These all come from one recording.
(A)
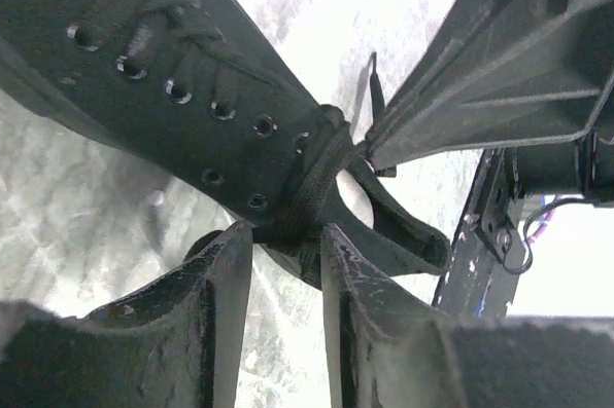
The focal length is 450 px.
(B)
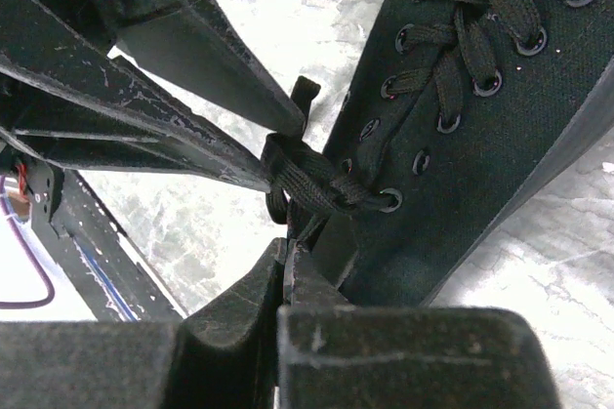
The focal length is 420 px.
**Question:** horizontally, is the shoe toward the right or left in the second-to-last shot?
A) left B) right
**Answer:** A)

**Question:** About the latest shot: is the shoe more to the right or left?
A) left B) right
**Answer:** B)

